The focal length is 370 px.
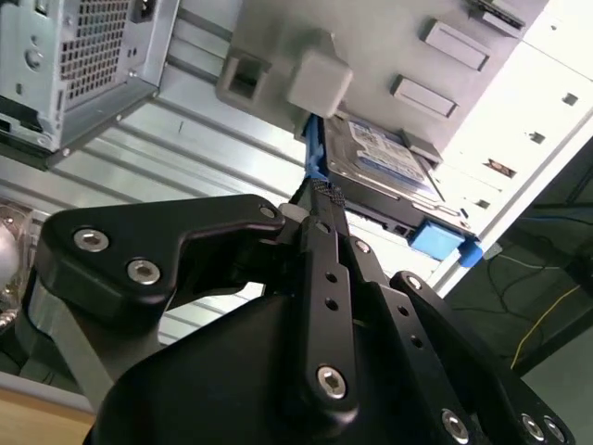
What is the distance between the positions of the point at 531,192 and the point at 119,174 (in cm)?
42.9

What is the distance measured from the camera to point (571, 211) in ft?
3.858

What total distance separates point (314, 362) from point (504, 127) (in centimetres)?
35.5

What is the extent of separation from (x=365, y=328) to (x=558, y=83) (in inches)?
13.59

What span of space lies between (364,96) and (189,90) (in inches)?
6.26

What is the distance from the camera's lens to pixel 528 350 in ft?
5.575

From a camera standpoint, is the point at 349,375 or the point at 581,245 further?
the point at 581,245

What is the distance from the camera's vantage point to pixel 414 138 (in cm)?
32.9

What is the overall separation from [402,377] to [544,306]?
1833 mm

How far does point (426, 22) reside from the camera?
29.1 cm

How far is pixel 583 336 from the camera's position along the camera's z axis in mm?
1572

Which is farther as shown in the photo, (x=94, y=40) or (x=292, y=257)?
(x=94, y=40)

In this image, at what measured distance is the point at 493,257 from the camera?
4.666 ft

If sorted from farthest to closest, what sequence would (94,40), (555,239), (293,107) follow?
(555,239)
(293,107)
(94,40)

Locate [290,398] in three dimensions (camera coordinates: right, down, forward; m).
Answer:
(-0.001, 0.031, 0.064)

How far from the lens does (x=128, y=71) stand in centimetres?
28.6

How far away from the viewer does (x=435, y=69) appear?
12.13 inches

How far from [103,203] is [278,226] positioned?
35.4cm

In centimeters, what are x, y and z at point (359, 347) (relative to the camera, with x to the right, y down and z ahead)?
(1.5, 3.0, 8.8)

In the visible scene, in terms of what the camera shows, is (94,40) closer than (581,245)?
Yes

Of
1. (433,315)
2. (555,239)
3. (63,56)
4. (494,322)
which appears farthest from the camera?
(494,322)

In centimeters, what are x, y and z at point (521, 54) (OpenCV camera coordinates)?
(19.2, -14.1, 30.8)

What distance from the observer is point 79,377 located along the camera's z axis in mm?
69
